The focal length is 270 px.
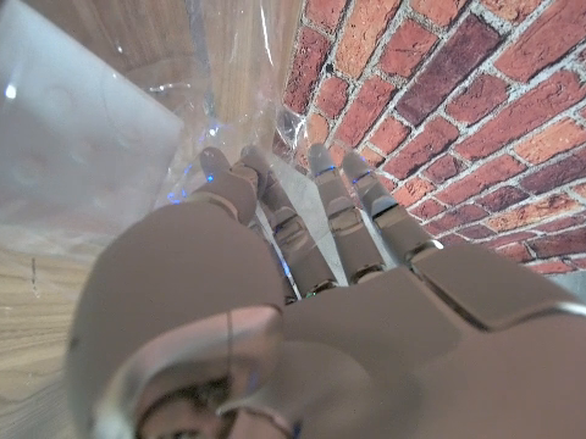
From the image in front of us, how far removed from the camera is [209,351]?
0.048 meters

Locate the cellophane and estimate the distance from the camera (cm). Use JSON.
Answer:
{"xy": [216, 73], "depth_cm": 27.0}

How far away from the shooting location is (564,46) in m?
0.337

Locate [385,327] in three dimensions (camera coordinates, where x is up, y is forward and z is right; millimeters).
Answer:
(-23, 62, 21)

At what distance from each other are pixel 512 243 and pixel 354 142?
1.531ft

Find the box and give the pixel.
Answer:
(27, 154)

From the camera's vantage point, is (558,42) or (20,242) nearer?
(20,242)

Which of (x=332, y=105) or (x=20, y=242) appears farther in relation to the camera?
(x=332, y=105)

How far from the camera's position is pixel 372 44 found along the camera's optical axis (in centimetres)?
43.7

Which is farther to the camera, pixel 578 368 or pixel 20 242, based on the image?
pixel 20 242

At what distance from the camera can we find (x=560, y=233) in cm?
58.5

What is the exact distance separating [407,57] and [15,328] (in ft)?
1.746

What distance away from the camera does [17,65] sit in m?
0.112

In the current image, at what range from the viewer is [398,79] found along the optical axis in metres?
0.465

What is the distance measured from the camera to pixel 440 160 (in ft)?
1.843

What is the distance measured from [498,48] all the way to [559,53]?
0.067m

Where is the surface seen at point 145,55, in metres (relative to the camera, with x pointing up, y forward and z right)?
(0.097, 0.178, -0.094)

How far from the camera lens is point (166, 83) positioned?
0.682 feet
